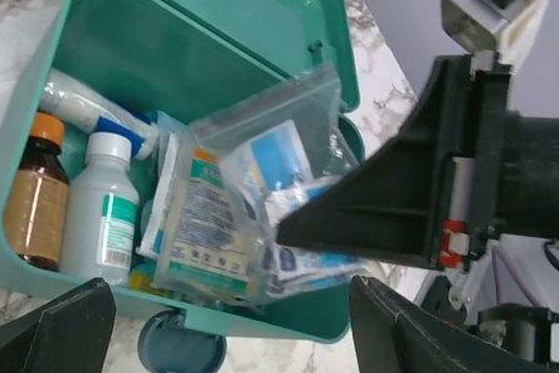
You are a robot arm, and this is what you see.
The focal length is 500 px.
If you tore the picture into two strips with a vertical tear separating the medicine kit from the brown bottle seen at (38, 197), which strip would the brown bottle seen at (38, 197) be on, the right or left strip? left
Which direction, as seen by the camera, would carry the medicine kit toward the brown bottle seen at (38, 197) rather than away from it: left or right? left
To move the white bottle seen at (102, 203) farther from the middle of the picture, which way would it have to go, left or right? left
If the gripper moved sideways into the white bottle seen at (102, 203), which side of the gripper, right or left, would trail behind the contact, as the camera sees it? right
With y pointing up, when moving the mouse from the medicine kit to the white bottle seen at (102, 203), is the vertical offset negative or positive? negative
